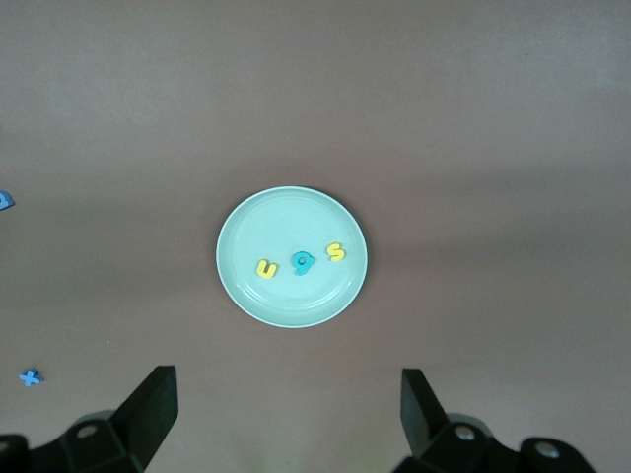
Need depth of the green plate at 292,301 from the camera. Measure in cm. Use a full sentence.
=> The green plate at 292,301 sits 54.3 cm from the camera.
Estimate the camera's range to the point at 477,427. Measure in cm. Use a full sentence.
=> In this image, the depth of the point at 477,427 is roughly 10.7 cm.
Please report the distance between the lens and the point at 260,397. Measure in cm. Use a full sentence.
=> The estimated depth of the point at 260,397 from the camera is 59.9 cm.
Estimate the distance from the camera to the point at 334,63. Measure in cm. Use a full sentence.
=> From the lens, the point at 334,63 is about 45.2 cm away.
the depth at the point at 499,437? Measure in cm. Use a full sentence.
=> The point at 499,437 is at a depth of 61.5 cm.
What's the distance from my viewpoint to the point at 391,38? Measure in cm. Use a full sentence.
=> The camera sees the point at 391,38 at a depth of 44.3 cm.
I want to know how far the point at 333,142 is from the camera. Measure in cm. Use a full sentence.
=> The distance between the lens and the point at 333,142 is 48.0 cm.
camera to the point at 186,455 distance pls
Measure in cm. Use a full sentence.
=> From the viewpoint of this photo, the point at 186,455 is 63.5 cm away.
